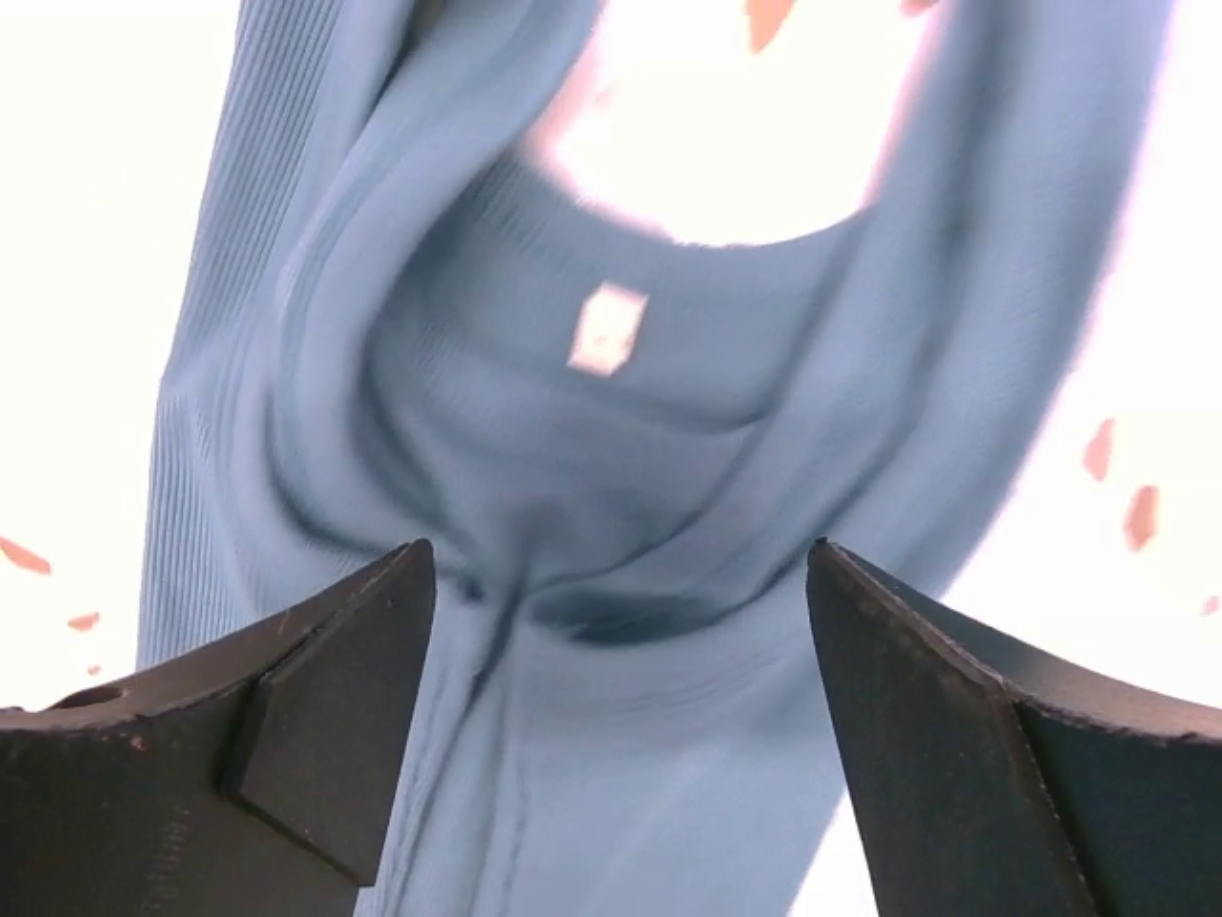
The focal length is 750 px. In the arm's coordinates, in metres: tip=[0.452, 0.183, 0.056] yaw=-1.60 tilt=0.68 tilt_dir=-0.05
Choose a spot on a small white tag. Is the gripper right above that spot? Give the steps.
Small white tag: at (608, 323)
Spot straight below the gripper: (618, 509)
Error right in the picture ≈ -0.002 m
Error up in the picture ≈ 0.046 m
Picture right, in the arm's axes = (cos(yaw), sin(yaw)) = (cos(-1.60), sin(-1.60)) = (-0.029, -1.000)
Picture up, in the arm's axes = (-sin(yaw), cos(yaw)) = (1.000, -0.029)
Move = error right * picture right + error up * picture up = -0.002 * (-0.029, -1.000) + 0.046 * (1.000, -0.029) = (0.046, 0.001) m
Goal = tip + move = (0.452, 0.183) + (0.046, 0.001) = (0.498, 0.184) m
Length of the move = sqrt(0.046^2 + 0.001^2) = 0.046 m
Lined up (within 0.02 m)? 0.046 >= 0.02, so no
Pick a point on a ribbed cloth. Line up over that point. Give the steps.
Ribbed cloth: at (621, 753)
Spot straight below the gripper: (618, 509)
Error right in the picture ≈ 0.001 m
Error up in the picture ≈ -0.071 m
Picture right, in the arm's axes = (cos(yaw), sin(yaw)) = (cos(-1.60), sin(-1.60)) = (-0.029, -1.000)
Picture up, in the arm's axes = (-sin(yaw), cos(yaw)) = (1.000, -0.029)
Move = error right * picture right + error up * picture up = 0.001 * (-0.029, -1.000) + (-0.071) * (1.000, -0.029) = (-0.071, 0.001) m
Goal = tip + move = (0.452, 0.183) + (-0.071, 0.001) = (0.381, 0.184) m
Length of the move = sqrt((-0.071)^2 + 0.001^2) = 0.071 m
Lined up before the move (within 0.02 m)? 0.071 >= 0.02, so no
